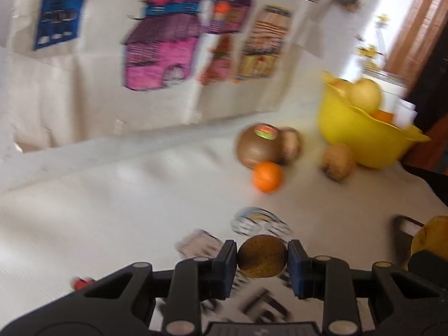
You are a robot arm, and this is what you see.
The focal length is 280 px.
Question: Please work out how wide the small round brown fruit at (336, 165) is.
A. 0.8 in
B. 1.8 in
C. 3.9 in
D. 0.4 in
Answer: B

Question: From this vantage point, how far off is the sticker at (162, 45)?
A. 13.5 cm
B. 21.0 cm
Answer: B

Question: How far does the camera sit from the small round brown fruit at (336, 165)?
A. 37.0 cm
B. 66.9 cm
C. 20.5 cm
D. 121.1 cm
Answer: A

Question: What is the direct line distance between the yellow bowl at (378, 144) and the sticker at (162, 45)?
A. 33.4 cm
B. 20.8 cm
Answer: A

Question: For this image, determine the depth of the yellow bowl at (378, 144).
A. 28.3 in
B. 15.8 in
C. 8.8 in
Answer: B

